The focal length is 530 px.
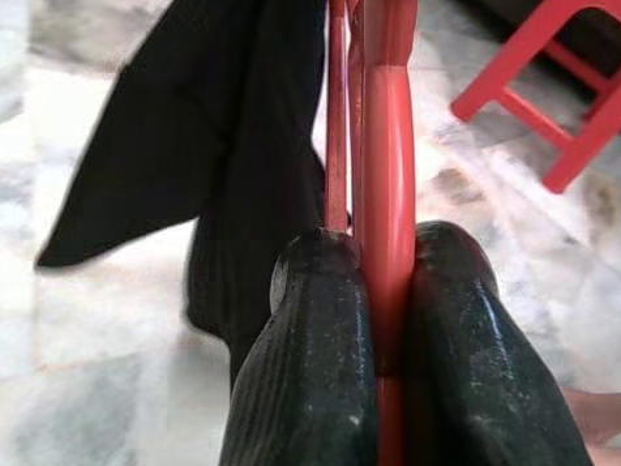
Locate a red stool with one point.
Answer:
[595, 48]

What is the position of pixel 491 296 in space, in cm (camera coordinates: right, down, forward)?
(2.3, 0.8, 6.7)

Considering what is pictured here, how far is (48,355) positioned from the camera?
756 mm

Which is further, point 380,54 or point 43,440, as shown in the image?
point 43,440

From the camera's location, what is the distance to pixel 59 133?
92.3 cm

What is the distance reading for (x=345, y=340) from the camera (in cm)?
6.2

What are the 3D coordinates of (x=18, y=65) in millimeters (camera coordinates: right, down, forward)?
(-525, -303, 967)

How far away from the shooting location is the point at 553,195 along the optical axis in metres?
1.231

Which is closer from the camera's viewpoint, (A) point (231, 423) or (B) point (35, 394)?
(A) point (231, 423)

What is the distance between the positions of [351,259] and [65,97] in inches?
40.19

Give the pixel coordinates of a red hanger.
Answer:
[386, 129]

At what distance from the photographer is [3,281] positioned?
78.6 cm

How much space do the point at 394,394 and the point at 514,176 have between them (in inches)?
49.29

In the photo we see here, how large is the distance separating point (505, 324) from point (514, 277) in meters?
1.089

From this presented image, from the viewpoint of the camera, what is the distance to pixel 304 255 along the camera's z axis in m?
0.076

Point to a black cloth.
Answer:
(204,129)

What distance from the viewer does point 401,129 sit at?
0.083 metres

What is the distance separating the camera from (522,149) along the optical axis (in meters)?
1.276

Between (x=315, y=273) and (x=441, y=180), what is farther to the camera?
(x=441, y=180)

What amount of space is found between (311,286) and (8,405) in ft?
2.589
